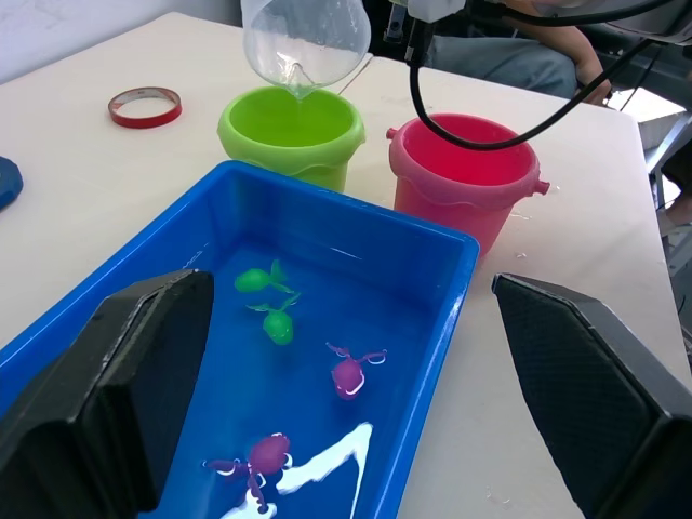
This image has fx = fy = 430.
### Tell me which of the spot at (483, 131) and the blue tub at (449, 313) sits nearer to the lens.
blue tub at (449, 313)

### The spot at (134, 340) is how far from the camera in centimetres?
6.4

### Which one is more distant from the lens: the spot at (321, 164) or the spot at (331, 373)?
spot at (321, 164)

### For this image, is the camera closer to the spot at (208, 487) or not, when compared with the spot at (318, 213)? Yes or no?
Yes

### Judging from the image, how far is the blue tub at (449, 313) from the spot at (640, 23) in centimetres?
20.9

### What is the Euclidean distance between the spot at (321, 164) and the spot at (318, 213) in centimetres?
4.0

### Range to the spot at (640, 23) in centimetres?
24.4

